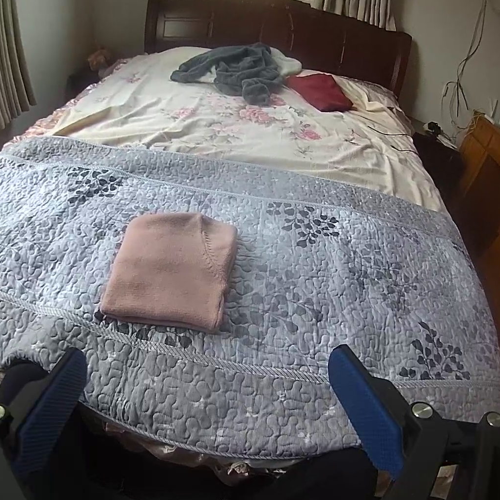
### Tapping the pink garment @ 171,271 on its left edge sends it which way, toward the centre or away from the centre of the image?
Toward the centre.

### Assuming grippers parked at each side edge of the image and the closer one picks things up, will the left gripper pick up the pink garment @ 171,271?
Yes.

